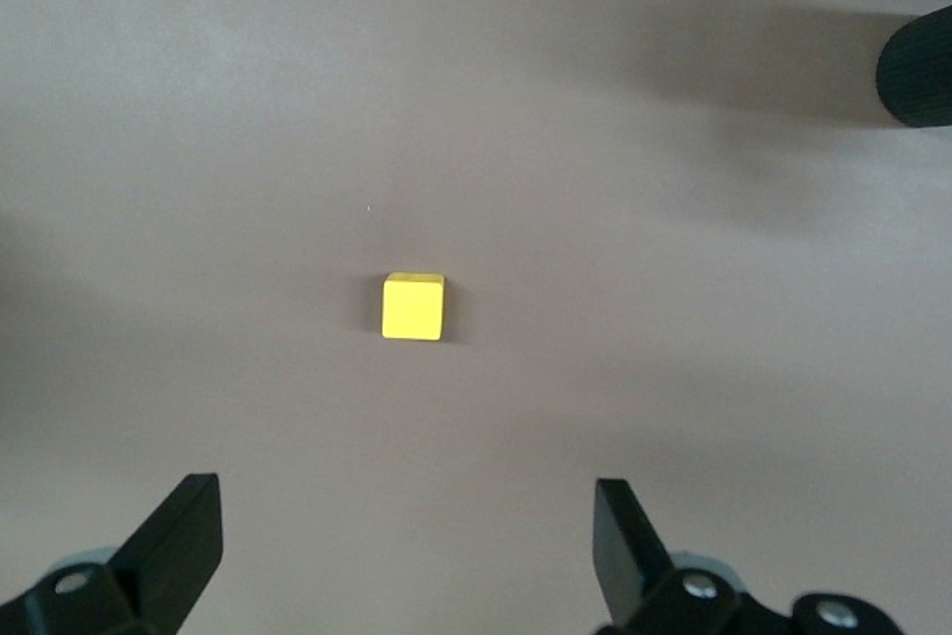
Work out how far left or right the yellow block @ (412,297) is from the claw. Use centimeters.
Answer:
2.2 centimeters to the left
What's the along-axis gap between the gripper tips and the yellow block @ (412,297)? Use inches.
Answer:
14.7 inches
